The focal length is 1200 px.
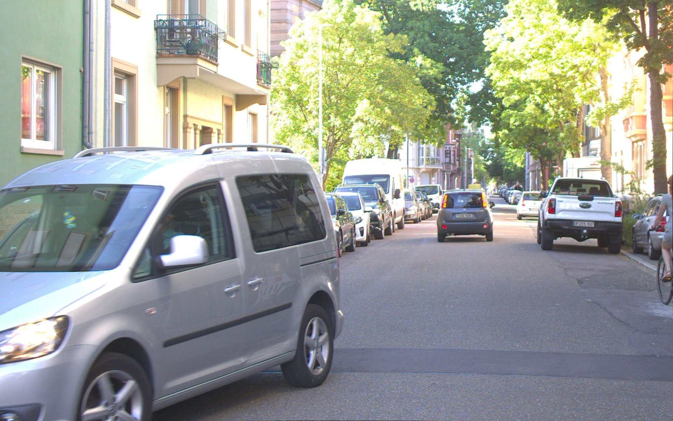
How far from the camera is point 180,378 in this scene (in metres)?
7.16

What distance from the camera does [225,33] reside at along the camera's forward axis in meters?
30.0

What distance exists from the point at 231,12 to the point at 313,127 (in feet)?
107

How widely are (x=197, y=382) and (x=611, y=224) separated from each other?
2257cm

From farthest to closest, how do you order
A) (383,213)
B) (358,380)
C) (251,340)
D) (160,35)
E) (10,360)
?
1. (383,213)
2. (160,35)
3. (358,380)
4. (251,340)
5. (10,360)

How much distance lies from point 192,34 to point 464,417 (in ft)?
71.1

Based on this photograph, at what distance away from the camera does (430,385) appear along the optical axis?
9359mm

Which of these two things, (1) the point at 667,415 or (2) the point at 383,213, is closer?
(1) the point at 667,415

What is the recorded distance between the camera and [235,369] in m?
7.89

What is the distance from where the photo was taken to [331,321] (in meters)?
9.33

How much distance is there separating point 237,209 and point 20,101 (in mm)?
12548

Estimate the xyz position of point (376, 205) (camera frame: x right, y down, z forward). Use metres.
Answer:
(1.16, -0.02, 33.38)

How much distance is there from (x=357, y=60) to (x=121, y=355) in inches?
2063

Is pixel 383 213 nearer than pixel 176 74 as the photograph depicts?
No

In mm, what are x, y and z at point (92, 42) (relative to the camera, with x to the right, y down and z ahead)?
(-4656, -3121, 23133)

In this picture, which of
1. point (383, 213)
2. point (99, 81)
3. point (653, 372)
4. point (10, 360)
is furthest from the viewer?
point (383, 213)

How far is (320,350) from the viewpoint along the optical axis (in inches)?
357

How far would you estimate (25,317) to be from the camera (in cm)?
646

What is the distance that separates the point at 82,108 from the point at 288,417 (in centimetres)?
1554

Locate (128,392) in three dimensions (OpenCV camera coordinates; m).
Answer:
(-1.16, 1.04, 6.77)

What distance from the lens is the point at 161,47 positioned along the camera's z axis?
27857 mm

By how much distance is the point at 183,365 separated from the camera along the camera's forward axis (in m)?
7.19

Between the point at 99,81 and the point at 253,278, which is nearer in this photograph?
the point at 253,278
